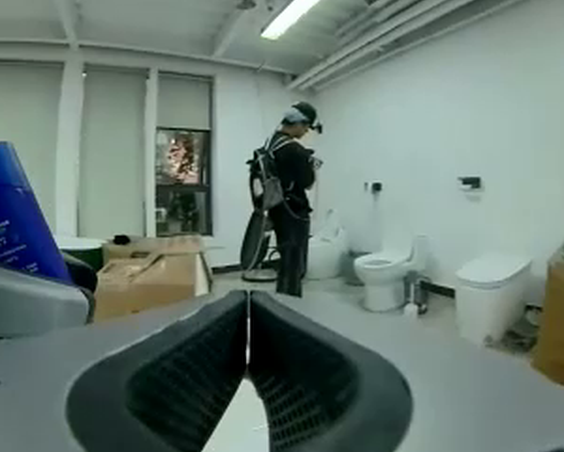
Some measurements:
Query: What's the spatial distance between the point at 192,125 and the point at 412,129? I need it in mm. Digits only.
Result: 2564
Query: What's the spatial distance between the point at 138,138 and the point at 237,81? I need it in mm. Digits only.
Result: 1474
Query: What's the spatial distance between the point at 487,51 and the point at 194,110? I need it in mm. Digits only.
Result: 3222
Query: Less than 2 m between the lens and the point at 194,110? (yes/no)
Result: no
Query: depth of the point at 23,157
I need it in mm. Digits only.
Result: 2324
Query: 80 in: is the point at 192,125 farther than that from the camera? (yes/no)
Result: yes
